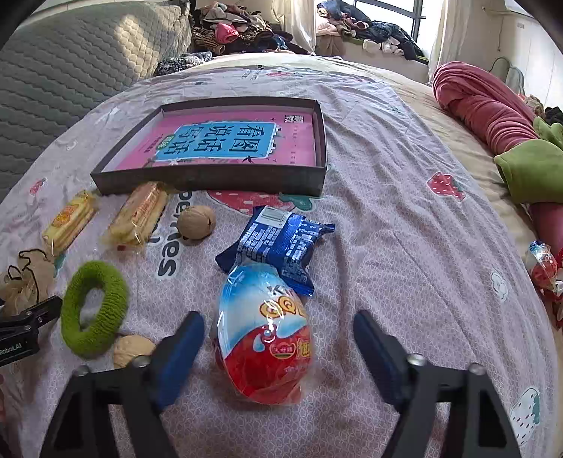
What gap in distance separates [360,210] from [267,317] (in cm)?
15.4

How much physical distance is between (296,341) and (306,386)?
0.157 feet

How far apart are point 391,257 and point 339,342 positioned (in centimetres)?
8.7

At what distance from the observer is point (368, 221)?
203mm

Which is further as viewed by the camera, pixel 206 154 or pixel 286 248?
pixel 206 154

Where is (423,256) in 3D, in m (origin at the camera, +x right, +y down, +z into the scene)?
(0.126, 0.021, 0.176)

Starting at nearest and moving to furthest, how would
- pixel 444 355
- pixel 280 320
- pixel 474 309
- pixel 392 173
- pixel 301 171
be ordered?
1. pixel 280 320
2. pixel 444 355
3. pixel 474 309
4. pixel 301 171
5. pixel 392 173

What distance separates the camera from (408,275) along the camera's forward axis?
163mm

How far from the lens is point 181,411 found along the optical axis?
0.301 feet

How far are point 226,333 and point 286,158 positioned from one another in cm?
22.9

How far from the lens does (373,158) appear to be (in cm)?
28.5

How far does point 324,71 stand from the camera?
68.8cm

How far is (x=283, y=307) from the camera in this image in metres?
0.10

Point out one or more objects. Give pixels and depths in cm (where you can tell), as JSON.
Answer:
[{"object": "green ring", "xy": [94, 308]}, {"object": "egg-shaped sweet", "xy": [267, 339], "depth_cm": 8.5}]

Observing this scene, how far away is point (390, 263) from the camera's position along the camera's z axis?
0.17 meters

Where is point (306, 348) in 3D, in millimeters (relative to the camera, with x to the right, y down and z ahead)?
(11, 52, 91)

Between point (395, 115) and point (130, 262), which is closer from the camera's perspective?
point (130, 262)

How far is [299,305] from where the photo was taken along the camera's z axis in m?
0.11
